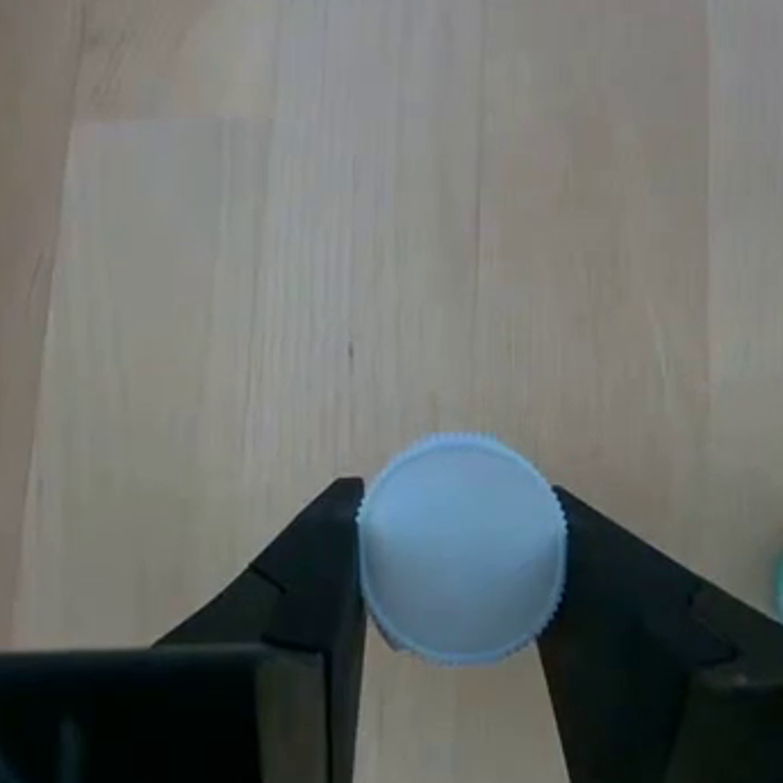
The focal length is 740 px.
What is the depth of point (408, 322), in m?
0.153
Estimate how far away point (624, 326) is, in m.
0.148
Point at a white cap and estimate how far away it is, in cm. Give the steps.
Location: (460, 515)
Edges: (462, 435), (462, 663)
Apparent span = 663 - 435 = 228 px
Actual span ~ 2.6 cm
Distance from the camera = focal length * actual span / apparent span = 740 * 2.6 / 228 = 8.4 cm
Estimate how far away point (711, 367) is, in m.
0.145
